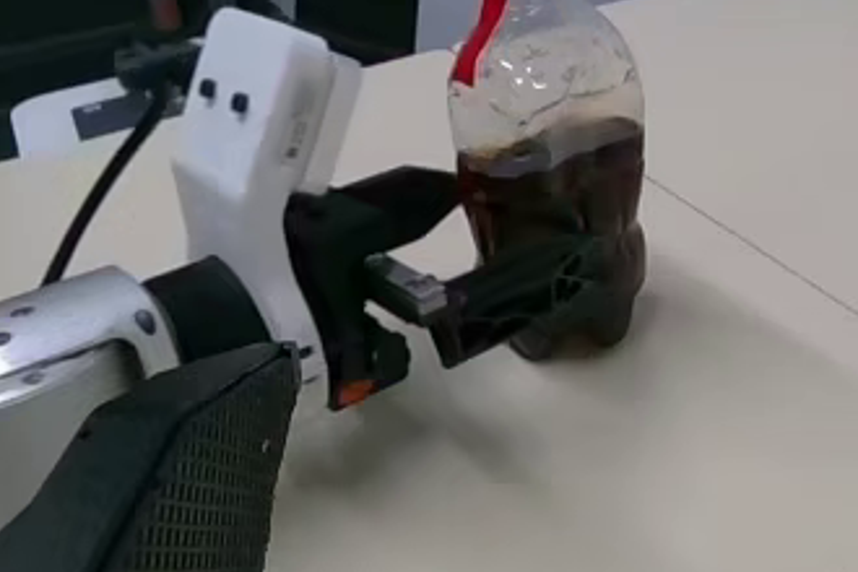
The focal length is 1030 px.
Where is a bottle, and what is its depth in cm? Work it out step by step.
Location: (542, 92)
Opposite edges: (456, 143), (644, 116)
Apparent size = √((644 - 456)² + (143 - 116)²) = 190 px
Physical size ≈ 6.5 cm
Depth = focal length · physical size / apparent size = 1030 · 6.5 / 190 = 35.2 cm
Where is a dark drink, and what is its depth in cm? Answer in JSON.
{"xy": [570, 183], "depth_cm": 34.1}
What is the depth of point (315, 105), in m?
0.276
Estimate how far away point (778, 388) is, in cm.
35.8
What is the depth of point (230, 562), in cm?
8.3
